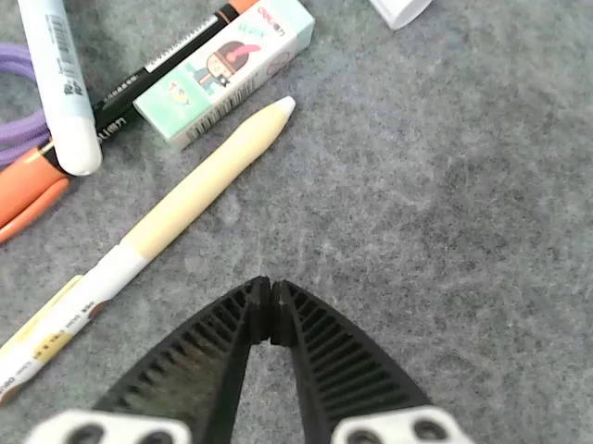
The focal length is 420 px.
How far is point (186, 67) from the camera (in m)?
0.13
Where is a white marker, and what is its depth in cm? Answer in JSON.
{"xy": [60, 92], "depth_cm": 12.0}
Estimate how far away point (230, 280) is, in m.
0.14
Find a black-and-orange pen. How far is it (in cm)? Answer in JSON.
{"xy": [162, 60], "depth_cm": 13.2}
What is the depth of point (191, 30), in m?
0.14
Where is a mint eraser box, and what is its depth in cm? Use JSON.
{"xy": [227, 65], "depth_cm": 12.8}
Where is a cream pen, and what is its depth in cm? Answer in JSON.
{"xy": [190, 198], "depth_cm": 12.9}
